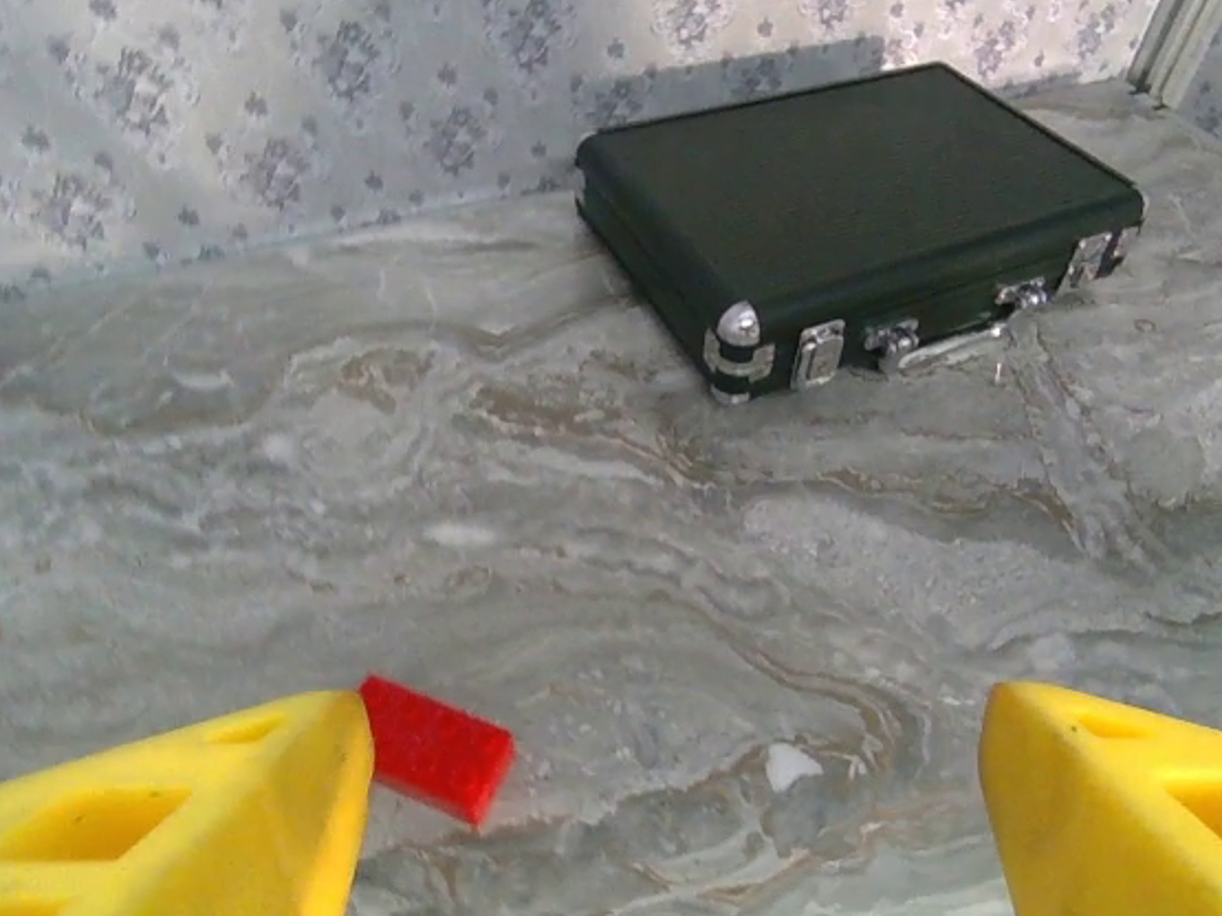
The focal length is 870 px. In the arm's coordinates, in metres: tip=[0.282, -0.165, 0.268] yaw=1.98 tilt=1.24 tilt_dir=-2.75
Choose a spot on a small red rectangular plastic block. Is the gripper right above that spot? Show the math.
Small red rectangular plastic block: pixel (441, 756)
Going straight down, the gripper lands: below the picture
Error right in the picture ≈ -0.070 m
Error up in the picture ≈ 0.092 m
Picture right, in the arm's axes = (cos(yaw), sin(yaw)) = (cos(1.98), sin(1.98)) = (-0.398, 0.917)
Picture up, in the arm's axes = (-sin(yaw), cos(yaw)) = (-0.917, -0.398)
Move = error right × picture right + error up × picture up = -0.070 × (-0.398, 0.917) + 0.092 × (-0.917, -0.398) = (-0.057, -0.101) m
Target = tip + move = (0.282, -0.165) + (-0.057, -0.101) = (0.225, -0.266) m
Length of the move = √((-0.057)² + (-0.101)²) = 0.116 m
Lined up (within 0.02 m)? 0.116 ≥ 0.02, so no
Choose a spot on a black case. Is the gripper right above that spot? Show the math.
Black case: pixel (817, 232)
Going straight down, the gripper lands: below the picture
Error right in the picture ≈ 0.089 m
Error up in the picture ≈ 0.361 m
Picture right, in the arm's axes = (cos(yaw), sin(yaw)) = (cos(1.98), sin(1.98)) = (-0.398, 0.917)
Picture up, in the arm's axes = (-sin(yaw), cos(yaw)) = (-0.917, -0.398)
Move = error right × picture right + error up × picture up = 0.089 × (-0.398, 0.917) + 0.361 × (-0.917, -0.398) = (-0.366, -0.062) m
Target = tip + move = (0.282, -0.165) + (-0.366, -0.062) = (-0.084, -0.227) m
Length of the move = √((-0.366)² + (-0.062)²) = 0.371 m
Lined up (within 0.02 m)? 0.371 ≥ 0.02, so no
